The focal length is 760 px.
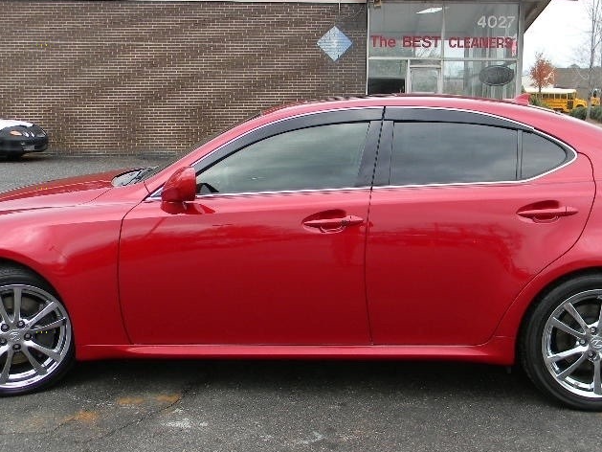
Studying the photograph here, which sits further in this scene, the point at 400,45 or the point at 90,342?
the point at 400,45

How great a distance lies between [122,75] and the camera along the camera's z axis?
19.3m

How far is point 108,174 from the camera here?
15.9 feet

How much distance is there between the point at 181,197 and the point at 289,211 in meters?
0.53

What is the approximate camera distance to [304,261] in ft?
12.1

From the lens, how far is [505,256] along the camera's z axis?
11.9 feet

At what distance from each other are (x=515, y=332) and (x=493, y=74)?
16.1 m

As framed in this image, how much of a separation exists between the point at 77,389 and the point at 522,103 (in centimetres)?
285

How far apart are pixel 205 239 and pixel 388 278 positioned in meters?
0.91

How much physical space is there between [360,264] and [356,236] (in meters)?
0.14

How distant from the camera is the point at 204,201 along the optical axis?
382cm

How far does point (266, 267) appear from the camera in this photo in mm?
3720

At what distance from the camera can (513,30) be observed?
18943 millimetres

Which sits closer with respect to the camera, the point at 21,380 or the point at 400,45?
the point at 21,380

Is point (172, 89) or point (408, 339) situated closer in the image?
point (408, 339)

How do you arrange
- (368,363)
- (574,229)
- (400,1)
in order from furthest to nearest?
(400,1)
(368,363)
(574,229)

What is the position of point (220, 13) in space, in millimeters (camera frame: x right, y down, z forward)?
(-1989, -5267, 18929)

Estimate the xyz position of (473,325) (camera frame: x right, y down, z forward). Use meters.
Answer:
(0.85, 0.49, 3.72)

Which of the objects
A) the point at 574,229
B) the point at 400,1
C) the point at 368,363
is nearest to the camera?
the point at 574,229

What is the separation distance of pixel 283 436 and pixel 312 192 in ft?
3.86

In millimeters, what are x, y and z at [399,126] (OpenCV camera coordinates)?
(508, -510, 3887)

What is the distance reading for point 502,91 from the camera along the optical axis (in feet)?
62.9

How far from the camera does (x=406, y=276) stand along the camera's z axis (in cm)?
368
